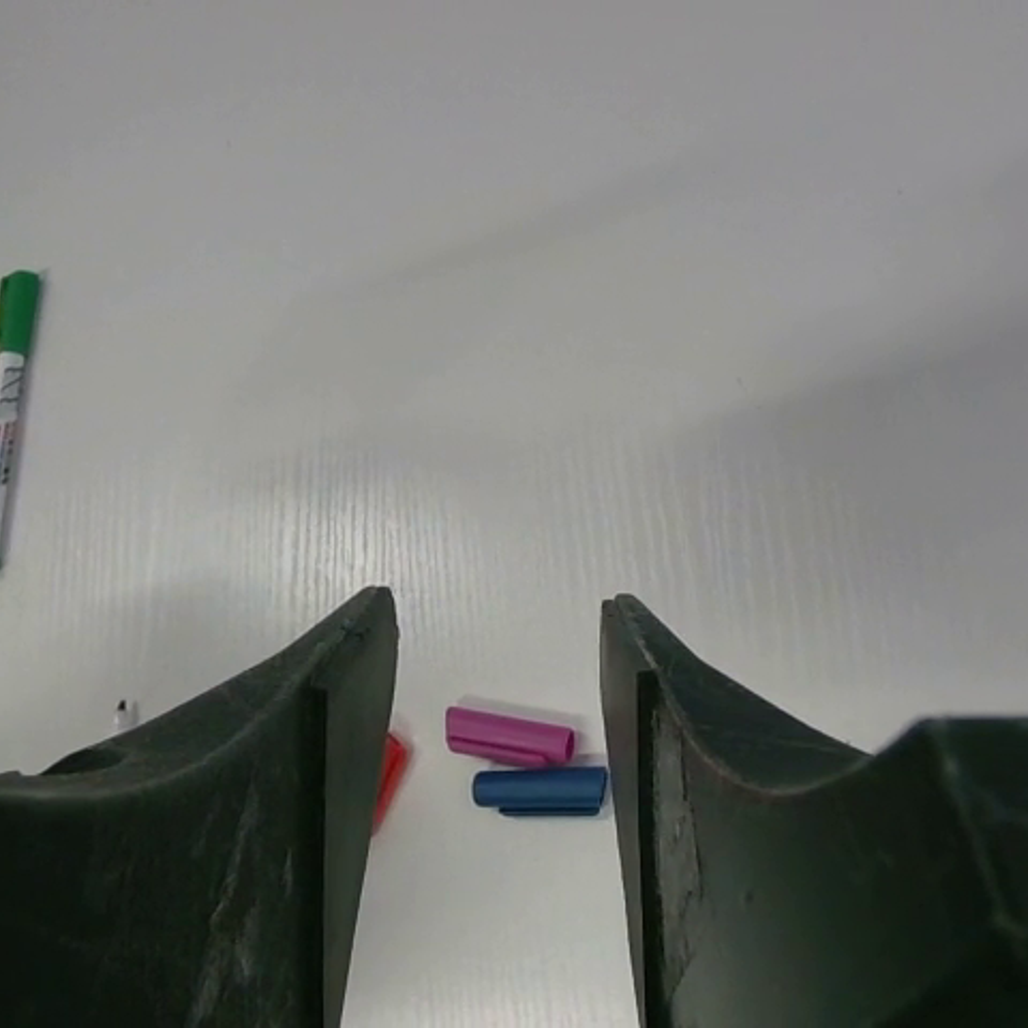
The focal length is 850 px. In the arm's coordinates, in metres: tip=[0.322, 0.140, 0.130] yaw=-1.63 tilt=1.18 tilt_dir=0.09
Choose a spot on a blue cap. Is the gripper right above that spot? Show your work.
Blue cap: pixel (549, 791)
Going straight down, the gripper lands at: (653, 664)
Gap right in the picture ≈ -0.031 m
Gap up in the picture ≈ -0.037 m
Picture right, in the arm's axes = (cos(yaw), sin(yaw)) = (cos(-1.63), sin(-1.63)) = (-0.059, -0.998)
Picture up, in the arm's axes = (-sin(yaw), cos(yaw)) = (0.998, -0.059)
Move = gap right × picture right + gap up × picture up = -0.031 × (-0.059, -0.998) + (-0.037) × (0.998, -0.059) = (-0.035, 0.033) m
New position = tip + move = (0.322, 0.140) + (-0.035, 0.033) = (0.287, 0.173) m
Distance to move = √((-0.035)² + 0.033²) = 0.048 m
Lined up (within 0.02 m)? 0.048 ≥ 0.02, so no
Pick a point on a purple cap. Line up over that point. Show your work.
Purple cap: pixel (510, 739)
Going straight down, the gripper lands at: (653, 664)
Gap right in the picture ≈ -0.044 m
Gap up in the picture ≈ -0.023 m
Picture right, in the arm's axes = (cos(yaw), sin(yaw)) = (cos(-1.63), sin(-1.63)) = (-0.059, -0.998)
Picture up, in the arm's axes = (-sin(yaw), cos(yaw)) = (0.998, -0.059)
Move = gap right × picture right + gap up × picture up = -0.044 × (-0.059, -0.998) + (-0.023) × (0.998, -0.059) = (-0.020, 0.045) m
New position = tip + move = (0.322, 0.140) + (-0.020, 0.045) = (0.302, 0.185) m
Distance to move = √((-0.020)² + 0.045²) = 0.049 m
Lined up before the move (within 0.02 m)? 0.049 ≥ 0.02, so no
